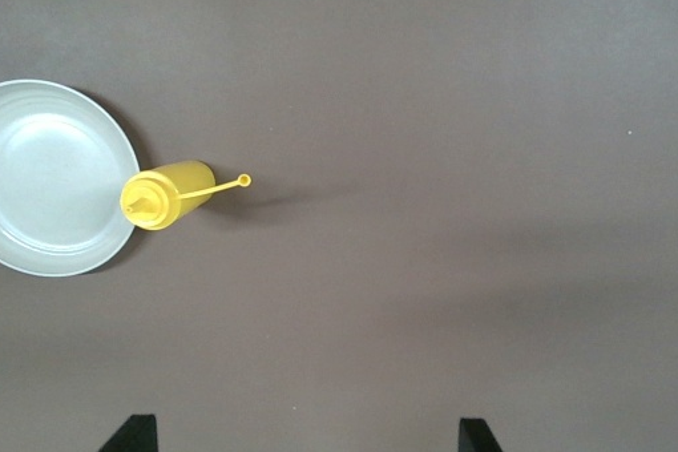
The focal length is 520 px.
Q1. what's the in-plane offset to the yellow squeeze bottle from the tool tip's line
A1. For the TCP to aim directly at the yellow squeeze bottle, the required in-plane correction is 12.8 centimetres to the left and 7.0 centimetres up.

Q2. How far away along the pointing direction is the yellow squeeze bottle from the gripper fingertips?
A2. The gripper's remaining advance to be level with the yellow squeeze bottle is 24.5 centimetres.

